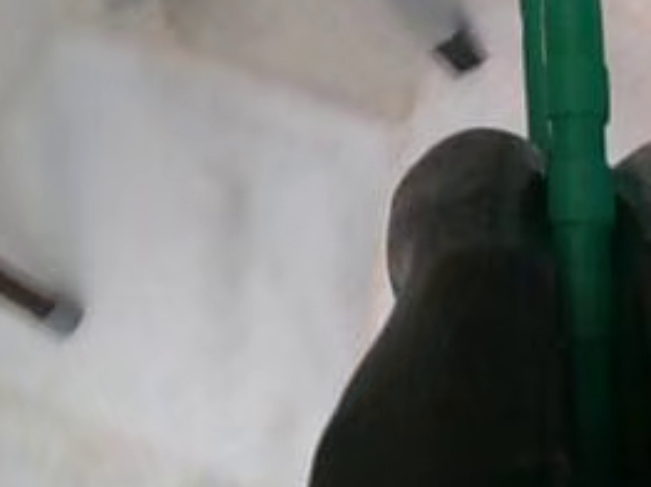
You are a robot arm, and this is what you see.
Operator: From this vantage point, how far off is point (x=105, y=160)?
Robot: ~0.708 m
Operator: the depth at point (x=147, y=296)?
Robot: ~0.723 m
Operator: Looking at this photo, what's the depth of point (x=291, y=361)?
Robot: ~0.693 m
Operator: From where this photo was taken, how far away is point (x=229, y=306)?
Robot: ~0.700 m
